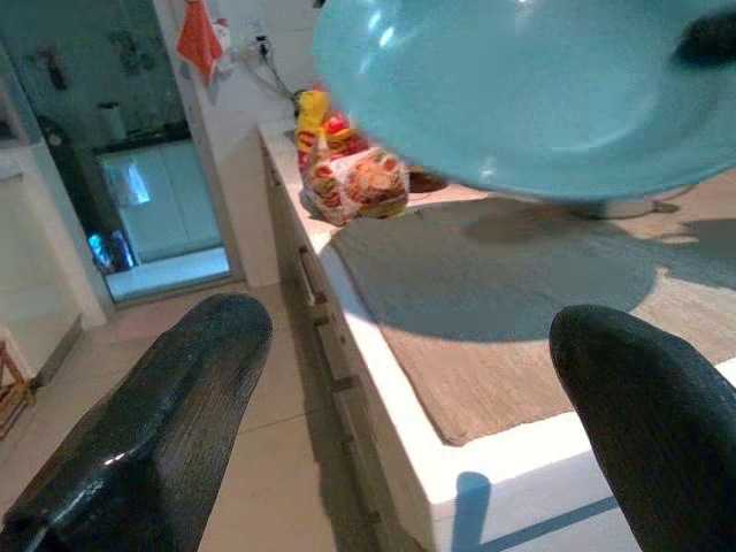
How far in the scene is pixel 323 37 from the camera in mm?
237

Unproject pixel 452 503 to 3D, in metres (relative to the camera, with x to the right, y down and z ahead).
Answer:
(0.034, 0.096, 0.197)

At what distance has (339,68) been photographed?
0.235m

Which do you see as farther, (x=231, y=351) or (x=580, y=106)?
(x=580, y=106)

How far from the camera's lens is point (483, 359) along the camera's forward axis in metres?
0.257

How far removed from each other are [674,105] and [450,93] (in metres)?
0.105

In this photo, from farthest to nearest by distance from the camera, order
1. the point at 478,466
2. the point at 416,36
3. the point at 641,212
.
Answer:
the point at 641,212 → the point at 416,36 → the point at 478,466

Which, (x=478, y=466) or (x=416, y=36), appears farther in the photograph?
(x=416, y=36)

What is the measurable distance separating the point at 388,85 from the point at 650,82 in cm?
13.0

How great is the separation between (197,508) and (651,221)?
0.419 meters

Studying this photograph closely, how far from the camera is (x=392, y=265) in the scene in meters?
0.379

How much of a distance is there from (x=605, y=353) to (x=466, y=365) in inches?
6.88

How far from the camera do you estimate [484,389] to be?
9.27 inches

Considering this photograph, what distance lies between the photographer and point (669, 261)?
0.325 meters

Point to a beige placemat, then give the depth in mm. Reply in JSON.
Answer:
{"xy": [506, 312], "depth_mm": 299}

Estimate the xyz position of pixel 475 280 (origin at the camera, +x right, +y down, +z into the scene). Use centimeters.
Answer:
(7.6, 0.3, 34.0)

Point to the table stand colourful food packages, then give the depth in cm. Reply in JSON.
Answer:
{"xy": [358, 185], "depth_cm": 49.1}

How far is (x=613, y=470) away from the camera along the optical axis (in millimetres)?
80

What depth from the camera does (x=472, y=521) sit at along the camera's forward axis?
0.205 metres
